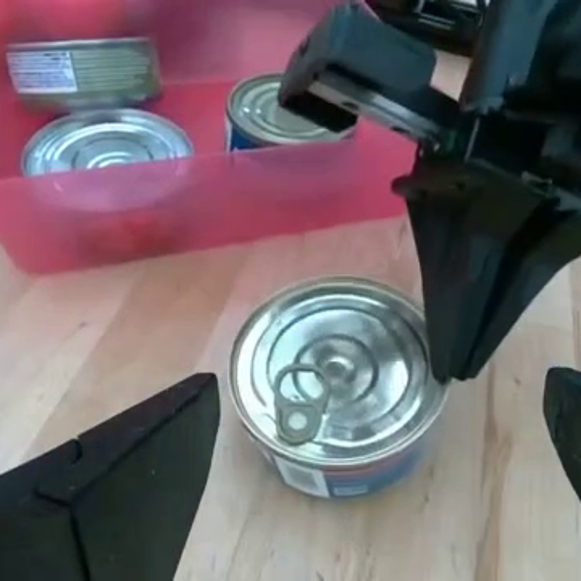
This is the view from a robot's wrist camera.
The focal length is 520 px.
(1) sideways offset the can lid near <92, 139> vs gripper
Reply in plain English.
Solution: The TCP must translate sideways to align with the can lid near <92, 139>, by 14.0 centimeters to the left.
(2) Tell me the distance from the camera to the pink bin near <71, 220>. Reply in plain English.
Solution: The pink bin lies at roughly 24.0 centimeters from the camera.
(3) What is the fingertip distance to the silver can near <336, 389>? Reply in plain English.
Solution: The silver can near <336, 389> is located 9.0 centimeters from the end effector's fingertips.
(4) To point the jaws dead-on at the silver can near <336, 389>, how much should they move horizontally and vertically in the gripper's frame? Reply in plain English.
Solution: The sideways and vertical offset from the gripper's axis to the silver can near <336, 389> is 0.9 centimeters to the left and 4.5 centimeters down.
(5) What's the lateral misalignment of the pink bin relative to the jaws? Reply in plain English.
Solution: The left-right offset of the pink bin with respect to the end effector is 13.1 centimeters to the left.
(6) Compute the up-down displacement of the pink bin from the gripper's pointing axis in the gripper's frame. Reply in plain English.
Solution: In the gripper's own frame, the pink bin's up/down displacement from the approach line is 0.6 centimeters up.
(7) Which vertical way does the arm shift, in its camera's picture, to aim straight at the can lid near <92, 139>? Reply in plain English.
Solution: To point straight at the can lid near <92, 139>, the robot's hand shifts in its camera picture up.
